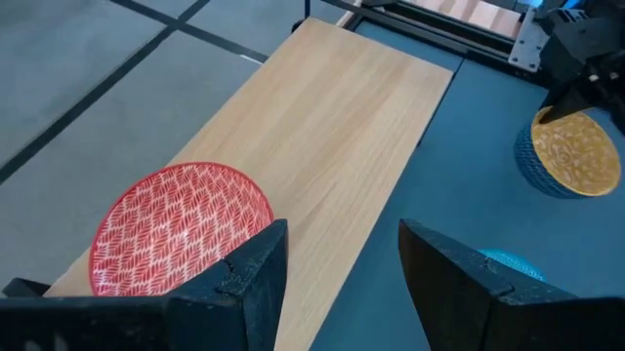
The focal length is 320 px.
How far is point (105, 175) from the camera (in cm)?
134.6
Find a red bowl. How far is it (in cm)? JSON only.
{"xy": [161, 210], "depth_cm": 22.9}
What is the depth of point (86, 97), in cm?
156.3
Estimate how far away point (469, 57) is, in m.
0.596
